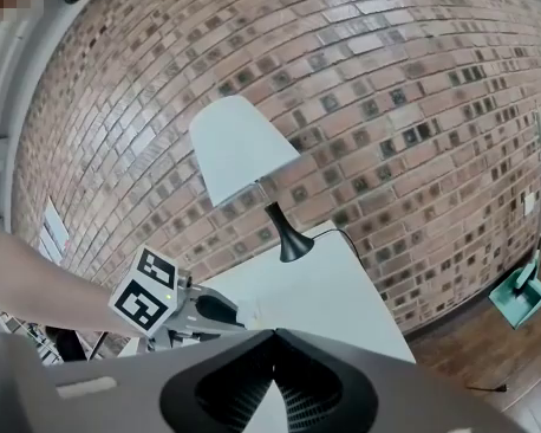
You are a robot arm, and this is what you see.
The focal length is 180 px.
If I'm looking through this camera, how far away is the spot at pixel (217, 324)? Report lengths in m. 0.209 m.
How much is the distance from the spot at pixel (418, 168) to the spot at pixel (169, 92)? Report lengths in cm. 76.8 cm.
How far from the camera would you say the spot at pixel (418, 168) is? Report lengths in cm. 42.4 cm.
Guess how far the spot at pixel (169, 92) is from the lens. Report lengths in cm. 46.5 cm.
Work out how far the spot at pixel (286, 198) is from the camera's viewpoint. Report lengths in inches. 19.9 in.
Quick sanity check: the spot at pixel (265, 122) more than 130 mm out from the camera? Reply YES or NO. YES.
